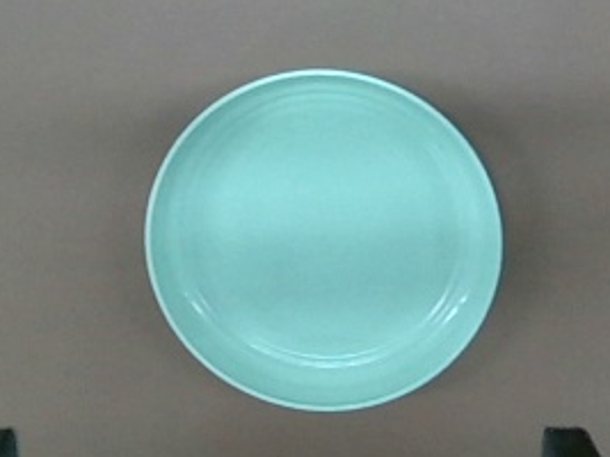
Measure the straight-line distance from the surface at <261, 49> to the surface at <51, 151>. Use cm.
13.7 cm

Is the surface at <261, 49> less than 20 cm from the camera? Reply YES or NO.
NO

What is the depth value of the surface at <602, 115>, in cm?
48.1 cm

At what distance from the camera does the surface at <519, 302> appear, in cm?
51.9 cm

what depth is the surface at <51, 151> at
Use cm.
51.4 cm

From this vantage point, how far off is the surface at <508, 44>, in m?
0.474 m

